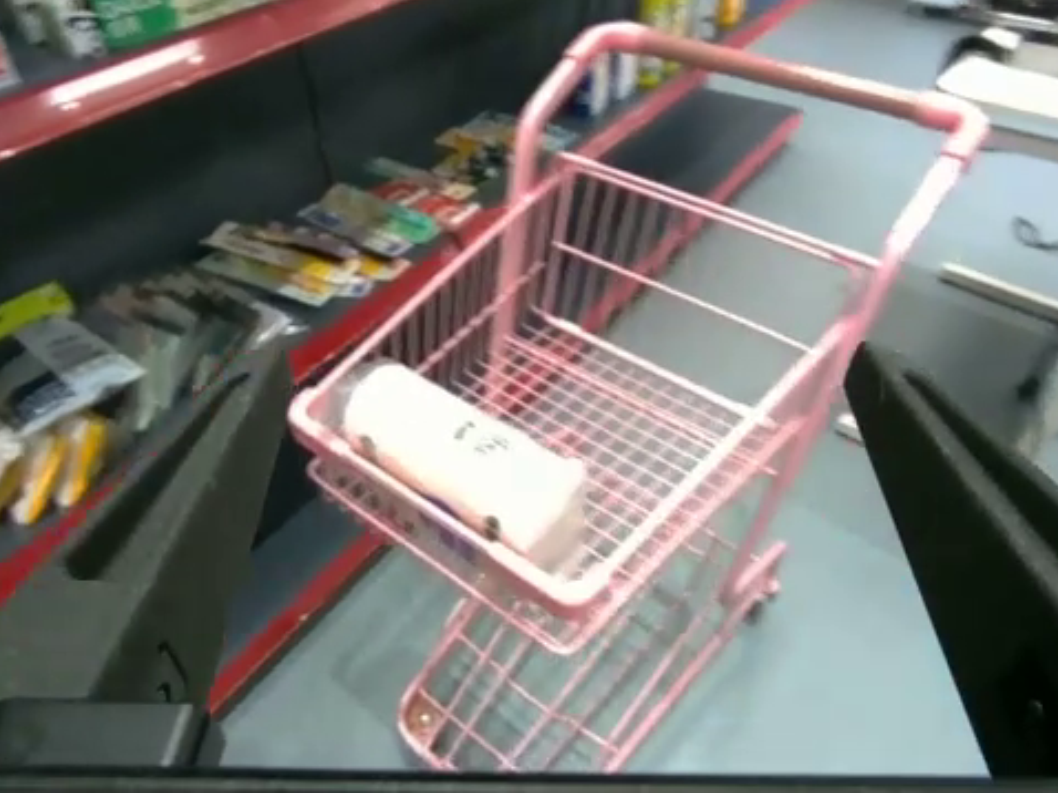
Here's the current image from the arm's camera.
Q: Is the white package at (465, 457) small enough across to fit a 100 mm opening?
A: yes
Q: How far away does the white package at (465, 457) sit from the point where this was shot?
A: I'd estimate 542 mm.
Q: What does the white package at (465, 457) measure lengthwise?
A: 214 mm.
